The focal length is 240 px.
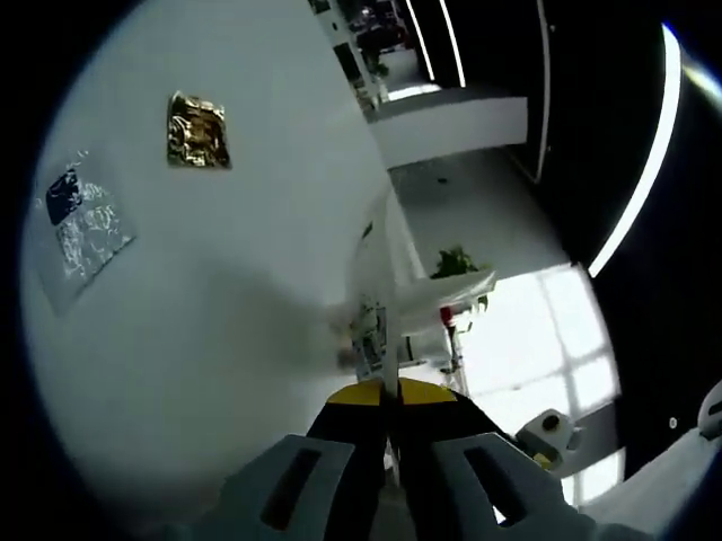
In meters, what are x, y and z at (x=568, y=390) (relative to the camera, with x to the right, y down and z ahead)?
(1.836, 1.131, 1.674)

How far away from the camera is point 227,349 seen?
0.388 ft

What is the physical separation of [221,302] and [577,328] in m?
2.850

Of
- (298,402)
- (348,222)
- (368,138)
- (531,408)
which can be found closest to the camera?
(298,402)

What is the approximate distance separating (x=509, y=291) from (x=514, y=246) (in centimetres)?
58.5

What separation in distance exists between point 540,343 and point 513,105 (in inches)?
105.48

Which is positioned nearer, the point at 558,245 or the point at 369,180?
the point at 369,180

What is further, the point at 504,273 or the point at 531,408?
the point at 504,273

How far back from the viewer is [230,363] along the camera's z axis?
11.7cm

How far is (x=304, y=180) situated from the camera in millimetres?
269

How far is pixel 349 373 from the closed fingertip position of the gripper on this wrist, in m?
0.163

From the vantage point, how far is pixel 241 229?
0.155 m

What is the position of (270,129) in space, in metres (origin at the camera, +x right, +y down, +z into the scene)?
(-0.127, -0.165, 0.204)

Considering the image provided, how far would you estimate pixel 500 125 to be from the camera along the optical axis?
86.96 inches

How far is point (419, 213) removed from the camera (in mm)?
3062

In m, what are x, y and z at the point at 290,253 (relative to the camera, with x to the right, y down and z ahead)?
(-0.091, -0.024, 0.216)

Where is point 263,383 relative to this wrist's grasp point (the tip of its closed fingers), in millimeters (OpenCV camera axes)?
(-81, 22, 13)

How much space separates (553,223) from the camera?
2.489 m

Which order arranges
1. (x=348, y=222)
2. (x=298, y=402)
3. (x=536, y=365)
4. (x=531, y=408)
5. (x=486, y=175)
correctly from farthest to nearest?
(x=486, y=175) → (x=536, y=365) → (x=531, y=408) → (x=348, y=222) → (x=298, y=402)

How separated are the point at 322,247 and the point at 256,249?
0.393 feet

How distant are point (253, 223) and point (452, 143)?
9.775ft

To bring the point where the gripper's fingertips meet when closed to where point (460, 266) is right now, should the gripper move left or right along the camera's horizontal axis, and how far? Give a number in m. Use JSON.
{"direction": "right", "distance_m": 0.351}

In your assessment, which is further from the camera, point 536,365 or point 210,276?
point 536,365

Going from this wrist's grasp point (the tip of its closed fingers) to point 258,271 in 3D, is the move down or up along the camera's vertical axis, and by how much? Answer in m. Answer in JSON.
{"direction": "up", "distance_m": 0.056}

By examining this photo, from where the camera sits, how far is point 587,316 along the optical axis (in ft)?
6.276

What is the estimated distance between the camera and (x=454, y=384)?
1647 millimetres

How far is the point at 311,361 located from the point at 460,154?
12.923 ft
